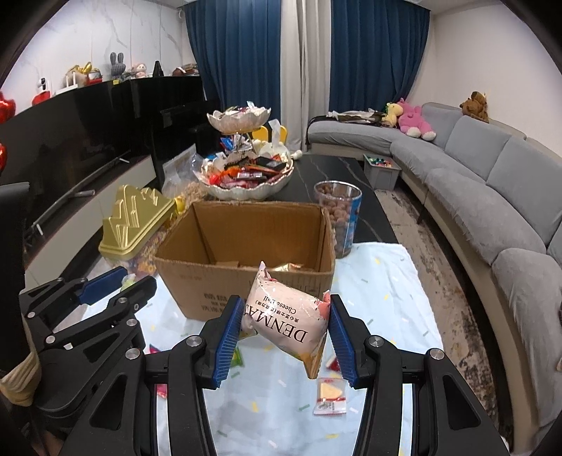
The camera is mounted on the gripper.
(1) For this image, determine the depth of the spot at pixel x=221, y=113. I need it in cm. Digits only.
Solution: 58.6
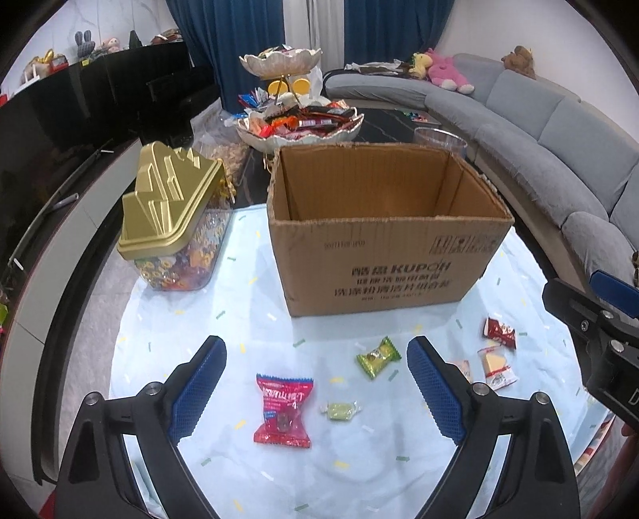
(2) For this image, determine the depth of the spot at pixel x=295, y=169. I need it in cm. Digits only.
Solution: 28.5
